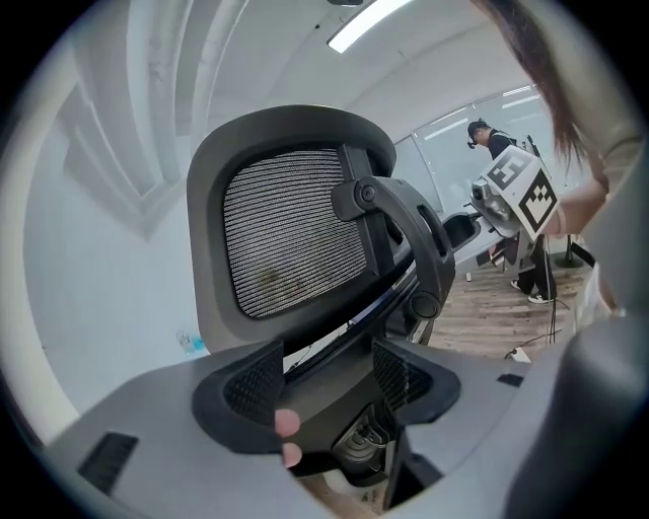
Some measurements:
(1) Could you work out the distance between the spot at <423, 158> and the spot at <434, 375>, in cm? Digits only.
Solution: 277.3
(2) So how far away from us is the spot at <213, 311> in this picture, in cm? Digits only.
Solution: 8.9
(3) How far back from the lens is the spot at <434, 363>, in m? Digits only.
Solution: 0.049
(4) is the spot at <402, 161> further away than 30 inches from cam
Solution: Yep
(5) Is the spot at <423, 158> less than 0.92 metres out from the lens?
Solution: Nope
